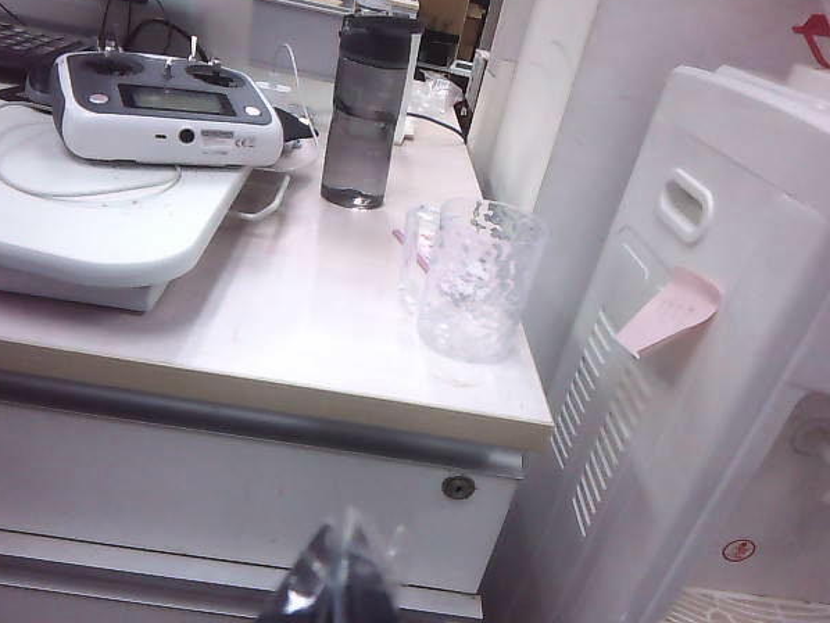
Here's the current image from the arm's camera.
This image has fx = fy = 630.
Measured sideways from the fingers, the position of the plastic mug is 6 centimetres to the right.
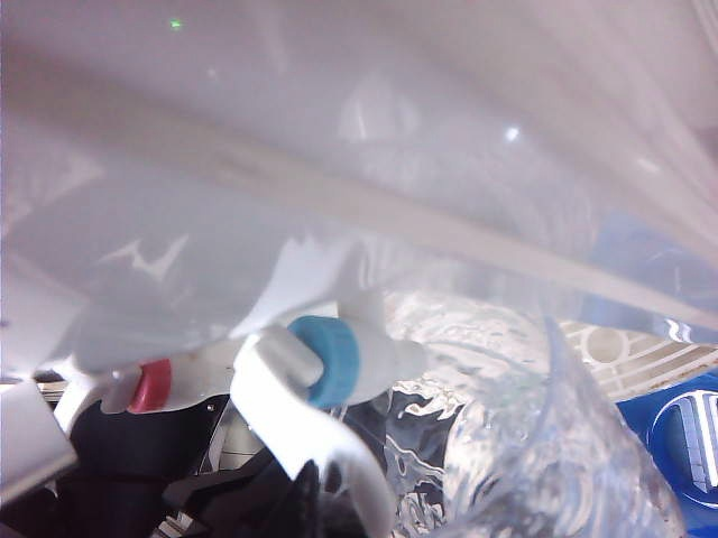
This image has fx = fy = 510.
Measured sideways from the fingers, the position of the red-collared tap at <149, 387> is 8 centimetres to the left.
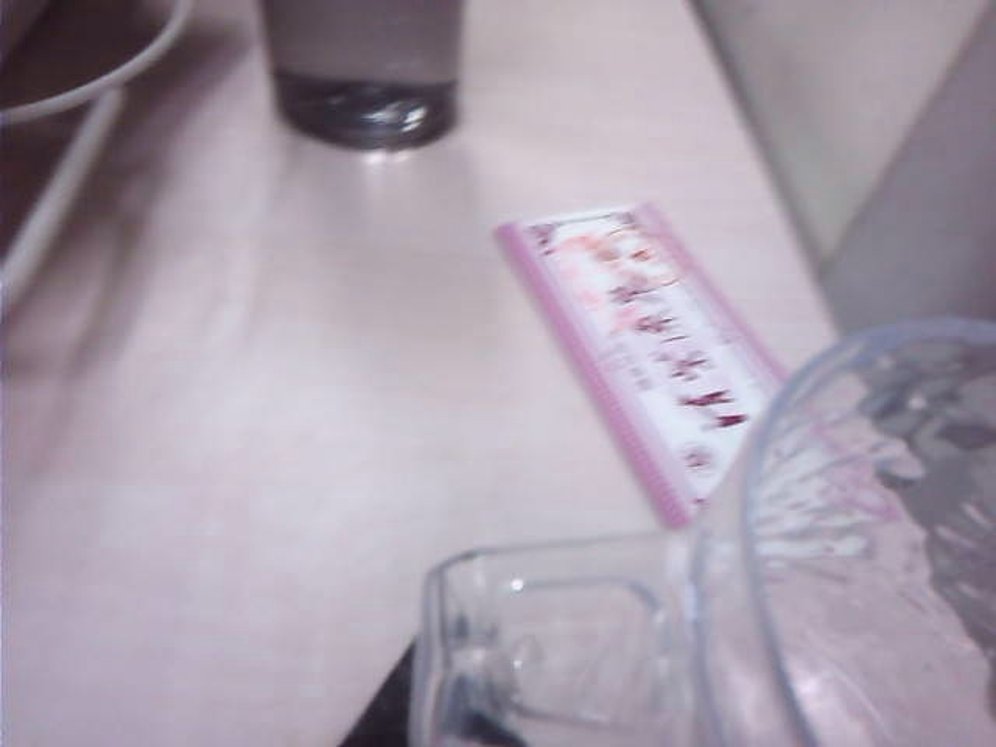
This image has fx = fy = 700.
Measured sideways from the fingers, the position of the smoky-grey bottle is 4 centimetres to the left.
